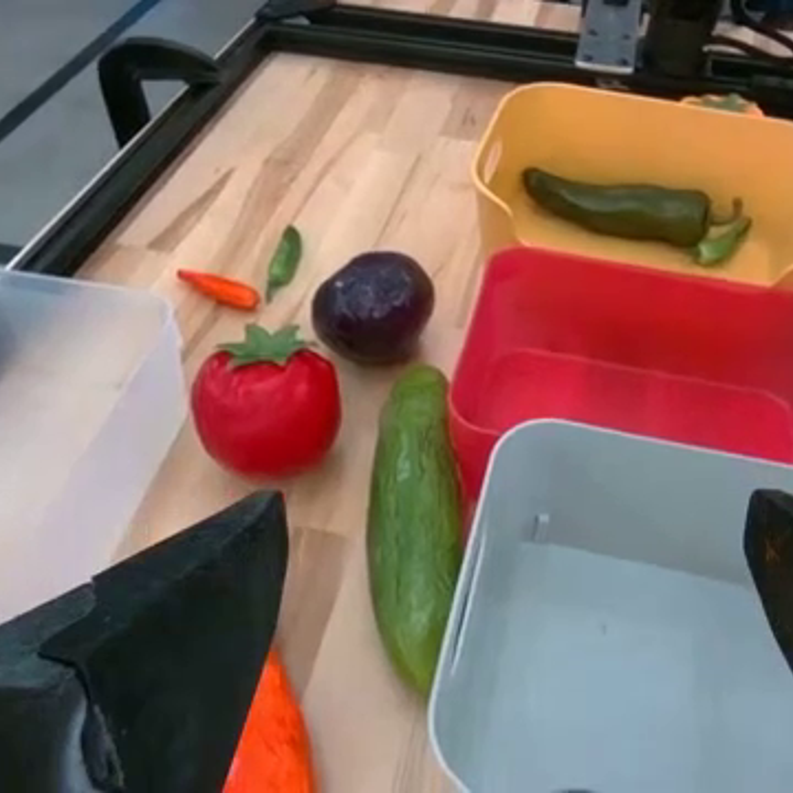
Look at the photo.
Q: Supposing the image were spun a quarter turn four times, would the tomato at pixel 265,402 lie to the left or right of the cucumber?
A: left
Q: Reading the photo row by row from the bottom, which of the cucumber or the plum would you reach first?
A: the cucumber
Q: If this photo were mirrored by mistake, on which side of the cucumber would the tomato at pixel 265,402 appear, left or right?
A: right
